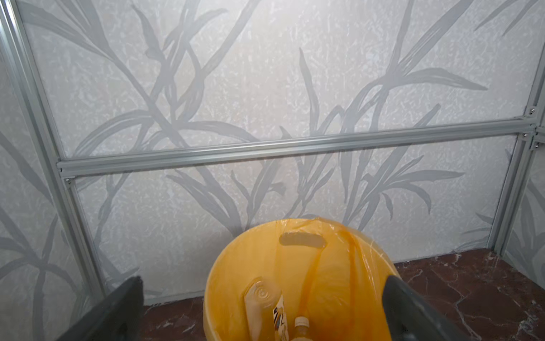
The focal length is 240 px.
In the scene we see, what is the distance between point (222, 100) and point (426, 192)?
636 mm

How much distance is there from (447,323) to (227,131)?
53.7 cm

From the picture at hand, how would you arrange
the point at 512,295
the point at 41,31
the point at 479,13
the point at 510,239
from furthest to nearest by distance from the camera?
the point at 510,239 → the point at 512,295 → the point at 479,13 → the point at 41,31

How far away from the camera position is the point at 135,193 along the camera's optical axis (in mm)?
584

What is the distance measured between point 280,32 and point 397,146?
1.380 ft

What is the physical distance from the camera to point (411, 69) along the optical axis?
0.59 m

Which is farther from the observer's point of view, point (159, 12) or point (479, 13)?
point (479, 13)

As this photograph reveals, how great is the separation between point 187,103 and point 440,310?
30.25 inches

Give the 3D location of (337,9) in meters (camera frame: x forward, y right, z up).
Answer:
(0.515, 0.142, 0.332)

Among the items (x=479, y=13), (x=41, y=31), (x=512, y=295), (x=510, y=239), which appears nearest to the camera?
(x=41, y=31)

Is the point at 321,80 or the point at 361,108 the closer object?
the point at 321,80

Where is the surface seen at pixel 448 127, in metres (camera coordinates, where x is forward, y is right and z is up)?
(0.656, 0.467, 0.110)

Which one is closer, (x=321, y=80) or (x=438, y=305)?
(x=321, y=80)

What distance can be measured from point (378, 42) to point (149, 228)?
0.71 metres

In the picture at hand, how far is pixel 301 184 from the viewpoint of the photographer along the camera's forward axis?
0.66 m

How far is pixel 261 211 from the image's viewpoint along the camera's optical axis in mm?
667

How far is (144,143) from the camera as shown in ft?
1.79

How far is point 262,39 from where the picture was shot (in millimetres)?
512

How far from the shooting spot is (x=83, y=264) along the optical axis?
586 mm

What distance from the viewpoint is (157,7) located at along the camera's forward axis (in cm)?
45.5

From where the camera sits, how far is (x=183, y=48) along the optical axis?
49.0cm

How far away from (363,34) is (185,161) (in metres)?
0.49

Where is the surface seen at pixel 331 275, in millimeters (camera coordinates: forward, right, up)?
(467, 108, -181)
